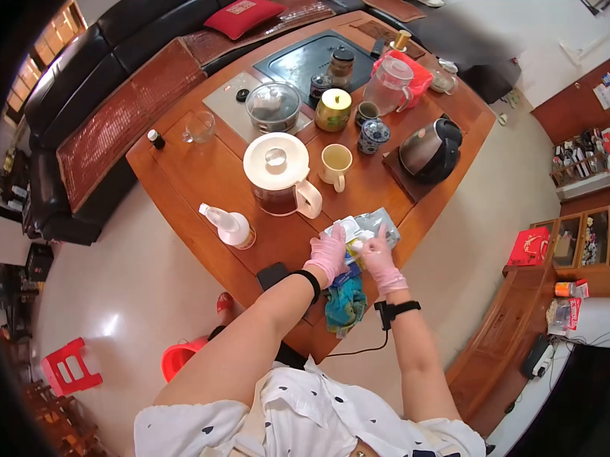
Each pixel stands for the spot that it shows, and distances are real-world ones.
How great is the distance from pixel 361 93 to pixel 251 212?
0.527 meters

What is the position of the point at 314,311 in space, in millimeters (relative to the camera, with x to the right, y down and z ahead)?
(23, 227, 618)

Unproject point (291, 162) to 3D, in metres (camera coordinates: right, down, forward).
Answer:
(-0.028, -0.132, 0.459)

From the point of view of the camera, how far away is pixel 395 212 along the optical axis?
673 mm

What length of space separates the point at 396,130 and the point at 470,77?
1452 mm

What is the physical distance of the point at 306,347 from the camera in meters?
0.601

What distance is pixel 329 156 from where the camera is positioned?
59.0 centimetres

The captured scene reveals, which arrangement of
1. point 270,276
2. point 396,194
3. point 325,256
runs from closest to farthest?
point 325,256
point 270,276
point 396,194

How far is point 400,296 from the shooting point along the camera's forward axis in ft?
1.454

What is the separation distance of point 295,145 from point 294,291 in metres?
0.287

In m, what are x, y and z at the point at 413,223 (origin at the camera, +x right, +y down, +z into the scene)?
(0.329, -0.015, 0.661)

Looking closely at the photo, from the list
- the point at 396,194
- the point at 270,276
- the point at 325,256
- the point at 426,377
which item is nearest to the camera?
the point at 426,377

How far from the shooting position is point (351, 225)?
61.7cm

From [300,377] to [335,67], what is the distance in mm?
853

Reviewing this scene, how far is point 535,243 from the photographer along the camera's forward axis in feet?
3.685

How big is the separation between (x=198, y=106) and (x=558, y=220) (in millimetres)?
2530

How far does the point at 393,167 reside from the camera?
2.281 feet

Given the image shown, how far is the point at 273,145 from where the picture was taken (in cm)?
46.1

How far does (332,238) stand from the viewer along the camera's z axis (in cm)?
57.8

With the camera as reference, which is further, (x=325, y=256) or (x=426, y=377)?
(x=325, y=256)

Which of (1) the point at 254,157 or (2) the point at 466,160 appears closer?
(1) the point at 254,157

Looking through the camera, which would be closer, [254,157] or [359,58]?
[254,157]

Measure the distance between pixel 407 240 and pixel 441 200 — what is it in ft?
0.649
